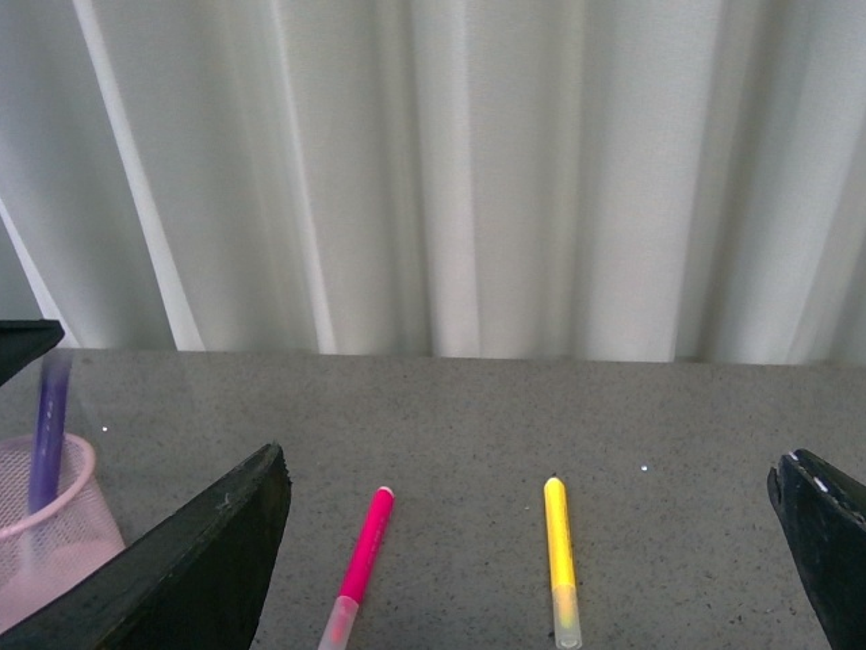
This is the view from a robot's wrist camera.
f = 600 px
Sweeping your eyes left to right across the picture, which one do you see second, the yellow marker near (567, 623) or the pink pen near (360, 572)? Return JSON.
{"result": "the yellow marker"}
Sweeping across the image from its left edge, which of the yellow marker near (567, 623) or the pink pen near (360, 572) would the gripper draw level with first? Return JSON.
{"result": "the pink pen"}
